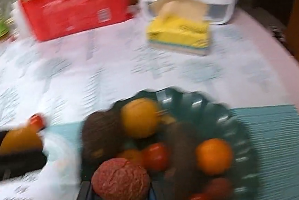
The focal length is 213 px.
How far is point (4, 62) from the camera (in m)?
0.526
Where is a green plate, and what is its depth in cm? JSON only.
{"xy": [241, 122], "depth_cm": 26.9}
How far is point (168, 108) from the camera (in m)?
0.320
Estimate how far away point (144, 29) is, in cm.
51.1
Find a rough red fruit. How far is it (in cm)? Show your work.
Location: (121, 183)
Edge pixels: (97, 169), (147, 197)
Span in pixels = sqrt((147 - 97)^2 + (197 - 169)^2) = 57 px
True span: about 3.2 cm
Distance from the camera = focal length * true span / span in pixels = 213 * 3.2 / 57 = 12.0 cm
